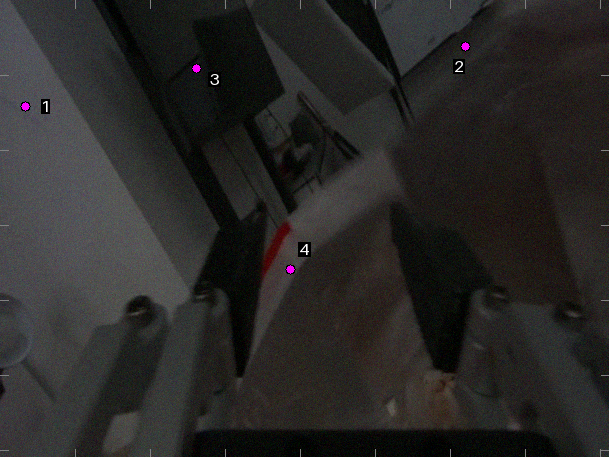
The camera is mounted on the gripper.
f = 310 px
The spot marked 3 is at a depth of 802 mm.
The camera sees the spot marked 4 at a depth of 207 mm.
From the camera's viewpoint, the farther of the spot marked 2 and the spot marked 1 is the spot marked 2.
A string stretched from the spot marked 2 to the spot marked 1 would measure 2709 mm.
